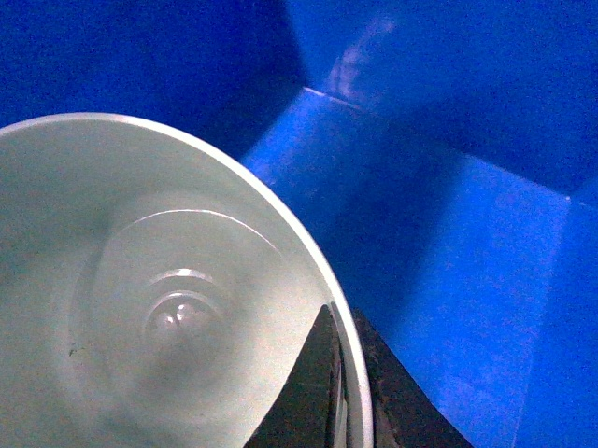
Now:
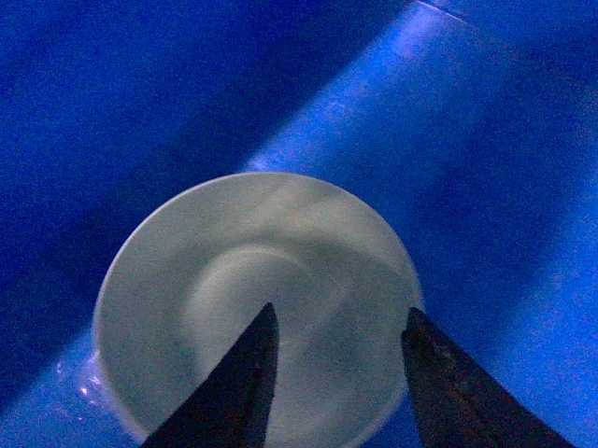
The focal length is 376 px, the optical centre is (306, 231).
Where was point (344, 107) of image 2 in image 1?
hidden
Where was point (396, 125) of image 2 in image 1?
[294, 190]
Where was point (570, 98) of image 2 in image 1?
[425, 155]
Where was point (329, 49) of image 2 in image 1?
[238, 134]
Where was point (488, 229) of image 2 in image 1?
[367, 263]
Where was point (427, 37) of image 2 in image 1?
[315, 117]
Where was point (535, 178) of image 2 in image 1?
[402, 220]
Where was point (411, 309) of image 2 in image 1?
on the gripper
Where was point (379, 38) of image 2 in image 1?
[278, 121]
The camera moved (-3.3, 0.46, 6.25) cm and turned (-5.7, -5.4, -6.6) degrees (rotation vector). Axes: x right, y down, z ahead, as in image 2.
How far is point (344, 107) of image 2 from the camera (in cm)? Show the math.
Same point in image 1: hidden, so can't triangulate
Estimated depth ≈ 24.2 cm
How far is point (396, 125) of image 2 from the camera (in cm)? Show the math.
Same point in image 1: (294, 190)
Lens distortion: small
Without the rotation = (294, 190) rotated by (5.7, 5.4, 6.6) degrees = (337, 152)
Disparity in x = 337 - 396 = -59 px
Pixels from centre = 337 - 306 = 31 px
Depth = (focal length × move right - pixels from centre × move ahead) / disparity = (376 × (-3.3) - 31 × 6.25) / (-59) = (-1240.8 - 193.75) / (-59) = -1434.55 / (-59) = 24.3 cm
